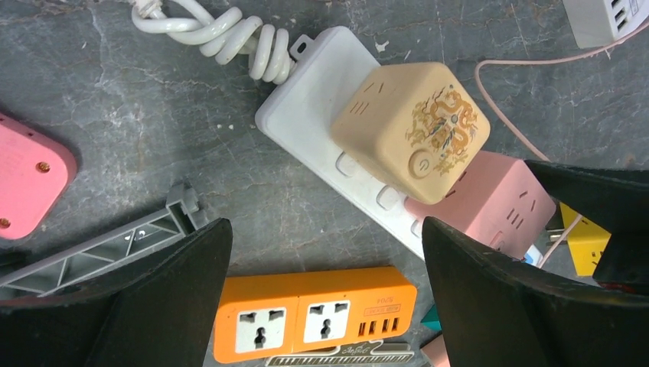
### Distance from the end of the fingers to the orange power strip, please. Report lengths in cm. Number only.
11.3

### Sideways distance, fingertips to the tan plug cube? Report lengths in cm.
right by 4.1

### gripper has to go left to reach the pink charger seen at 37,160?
Yes.

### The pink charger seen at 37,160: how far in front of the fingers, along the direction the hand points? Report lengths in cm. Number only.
3.6

